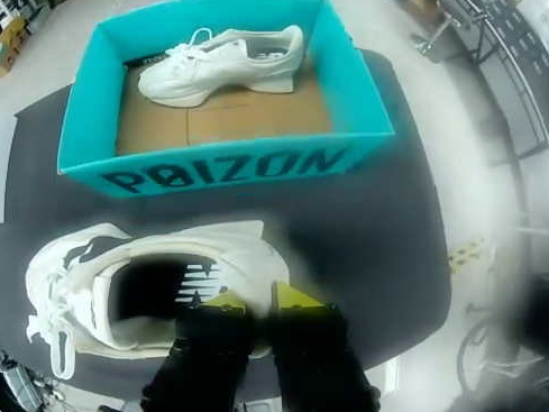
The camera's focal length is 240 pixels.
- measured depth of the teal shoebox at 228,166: 28 cm.
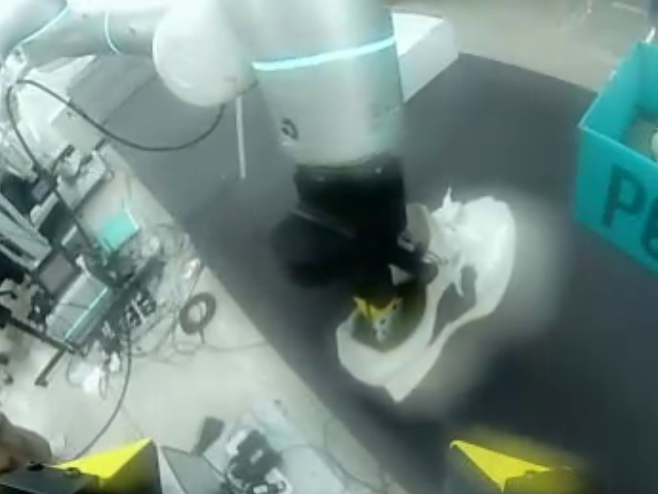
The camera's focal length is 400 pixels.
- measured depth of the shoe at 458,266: 43 cm.
